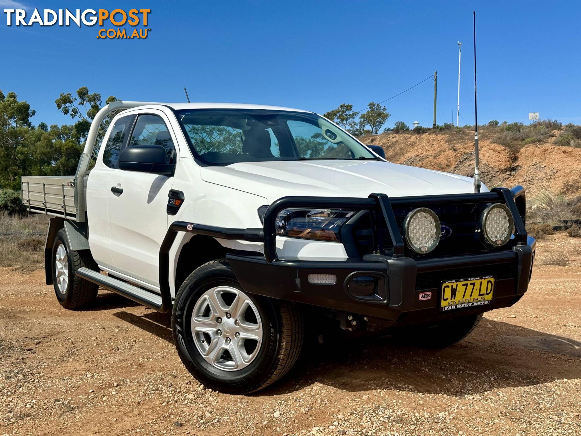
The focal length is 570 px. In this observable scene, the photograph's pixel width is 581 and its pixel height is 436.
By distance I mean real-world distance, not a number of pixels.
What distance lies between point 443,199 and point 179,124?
7.11ft

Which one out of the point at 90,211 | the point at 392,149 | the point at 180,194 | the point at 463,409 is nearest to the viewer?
the point at 463,409

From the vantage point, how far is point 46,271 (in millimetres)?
6809

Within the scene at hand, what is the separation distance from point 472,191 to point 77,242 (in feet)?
13.5

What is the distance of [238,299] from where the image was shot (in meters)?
3.59

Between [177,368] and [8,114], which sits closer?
[177,368]

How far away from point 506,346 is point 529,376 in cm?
85

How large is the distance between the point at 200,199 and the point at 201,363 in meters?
1.09

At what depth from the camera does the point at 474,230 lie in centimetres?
359

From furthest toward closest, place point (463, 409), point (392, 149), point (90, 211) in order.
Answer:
point (392, 149), point (90, 211), point (463, 409)

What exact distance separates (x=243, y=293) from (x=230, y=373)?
535 mm

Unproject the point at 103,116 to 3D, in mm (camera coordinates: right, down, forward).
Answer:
(-1981, -1079, 6086)

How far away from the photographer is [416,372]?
401 centimetres

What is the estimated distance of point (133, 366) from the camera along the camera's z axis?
14.3 ft

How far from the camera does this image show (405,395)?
3.53 m

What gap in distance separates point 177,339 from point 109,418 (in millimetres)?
684

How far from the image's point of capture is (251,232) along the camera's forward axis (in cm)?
336

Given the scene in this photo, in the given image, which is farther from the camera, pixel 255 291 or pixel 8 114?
pixel 8 114

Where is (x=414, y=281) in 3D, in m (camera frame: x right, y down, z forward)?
(0.67, 0.34, 3.09)

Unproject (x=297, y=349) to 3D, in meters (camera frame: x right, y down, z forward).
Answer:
(0.05, 0.81, 3.51)

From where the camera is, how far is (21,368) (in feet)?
14.0

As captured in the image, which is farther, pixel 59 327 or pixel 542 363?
pixel 59 327

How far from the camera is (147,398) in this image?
371 cm
